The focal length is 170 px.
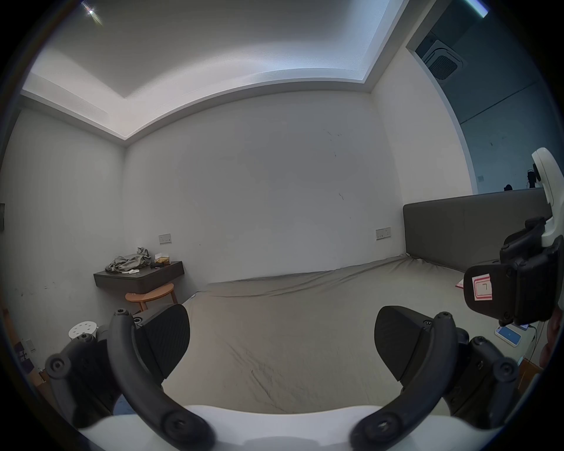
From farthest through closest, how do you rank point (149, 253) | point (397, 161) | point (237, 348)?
point (149, 253), point (397, 161), point (237, 348)

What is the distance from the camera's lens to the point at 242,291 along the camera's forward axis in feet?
4.019

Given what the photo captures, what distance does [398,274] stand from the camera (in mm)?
1008

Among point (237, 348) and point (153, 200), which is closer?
point (237, 348)

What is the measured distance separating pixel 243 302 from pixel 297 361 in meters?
0.636

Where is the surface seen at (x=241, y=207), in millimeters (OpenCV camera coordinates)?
(-368, -166, 1458)

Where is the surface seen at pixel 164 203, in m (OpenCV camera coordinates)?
(-1.260, -0.245, 1.482)

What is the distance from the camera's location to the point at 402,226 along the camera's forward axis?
141.2 cm

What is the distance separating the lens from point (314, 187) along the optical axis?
1.433 m

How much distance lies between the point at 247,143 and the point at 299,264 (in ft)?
4.023

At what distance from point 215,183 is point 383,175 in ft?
5.372

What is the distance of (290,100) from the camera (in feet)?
4.653

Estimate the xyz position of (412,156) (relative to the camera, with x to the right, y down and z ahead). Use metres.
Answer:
(1.168, -0.630, 1.110)

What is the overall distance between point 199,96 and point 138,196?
136.2 centimetres

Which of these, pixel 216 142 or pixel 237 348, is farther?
pixel 216 142

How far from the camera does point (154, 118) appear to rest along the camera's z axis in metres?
1.367

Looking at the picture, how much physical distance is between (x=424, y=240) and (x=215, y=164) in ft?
6.637

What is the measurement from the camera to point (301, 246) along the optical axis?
1.450m

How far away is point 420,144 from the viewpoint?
97.3cm

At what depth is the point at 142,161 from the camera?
1.476m

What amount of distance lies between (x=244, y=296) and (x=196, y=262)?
70.9cm

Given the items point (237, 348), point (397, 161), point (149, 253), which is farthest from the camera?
point (149, 253)
